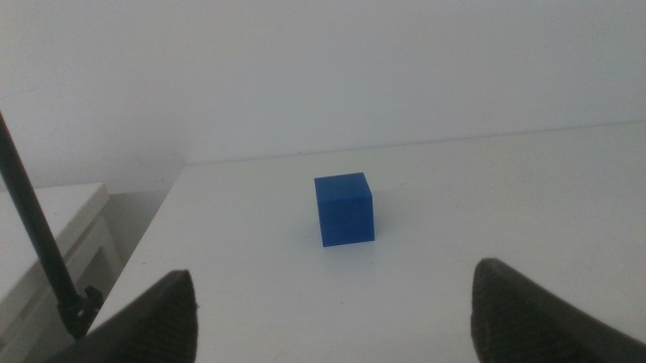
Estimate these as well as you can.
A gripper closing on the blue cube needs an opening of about 5 centimeters.
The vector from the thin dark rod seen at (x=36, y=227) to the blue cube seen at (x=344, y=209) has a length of 27 centimeters.
